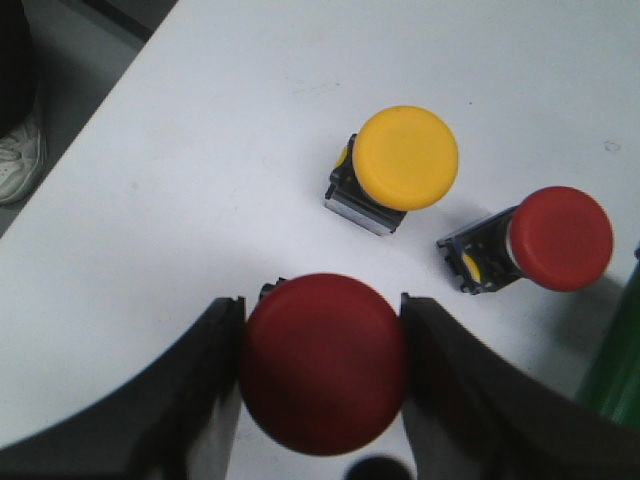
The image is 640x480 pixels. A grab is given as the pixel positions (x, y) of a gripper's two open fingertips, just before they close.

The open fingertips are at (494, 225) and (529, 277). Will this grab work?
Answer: No

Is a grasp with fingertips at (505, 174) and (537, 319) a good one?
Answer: Yes

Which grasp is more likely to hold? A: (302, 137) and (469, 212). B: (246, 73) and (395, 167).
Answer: A

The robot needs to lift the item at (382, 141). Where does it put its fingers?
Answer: [[336, 122], [436, 229]]

